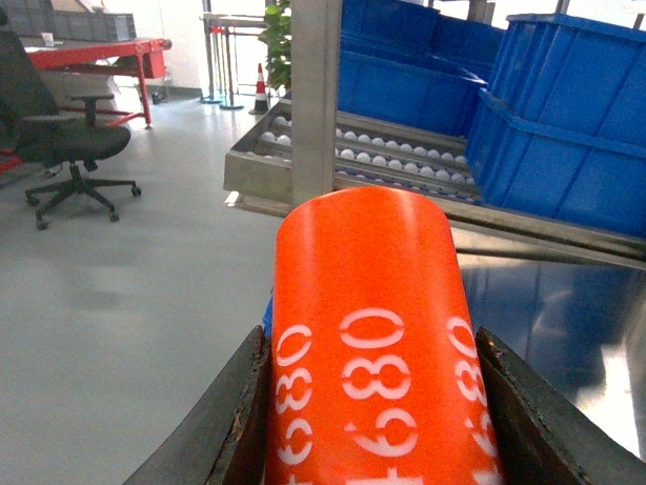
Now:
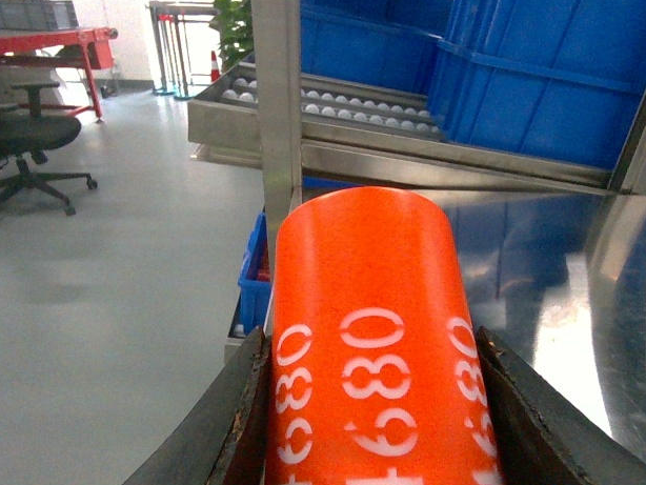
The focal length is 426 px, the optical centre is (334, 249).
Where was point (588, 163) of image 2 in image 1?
[630, 234]
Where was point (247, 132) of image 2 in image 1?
[281, 184]
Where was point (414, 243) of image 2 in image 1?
moved
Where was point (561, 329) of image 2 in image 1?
hidden
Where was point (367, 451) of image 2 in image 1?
moved
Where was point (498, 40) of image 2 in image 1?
[540, 106]
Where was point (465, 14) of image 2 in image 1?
[509, 69]
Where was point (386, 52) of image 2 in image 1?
[427, 94]
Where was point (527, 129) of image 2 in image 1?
[566, 194]
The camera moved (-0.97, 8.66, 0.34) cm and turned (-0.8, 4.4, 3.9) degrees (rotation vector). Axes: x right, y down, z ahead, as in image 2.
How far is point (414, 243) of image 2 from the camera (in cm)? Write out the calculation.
In image 1: it moved, so can't triangulate
Estimated depth ≈ 8.8 cm
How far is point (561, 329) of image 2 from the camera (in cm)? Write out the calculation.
In image 1: hidden, so can't triangulate
Estimated depth ≈ 42.8 cm
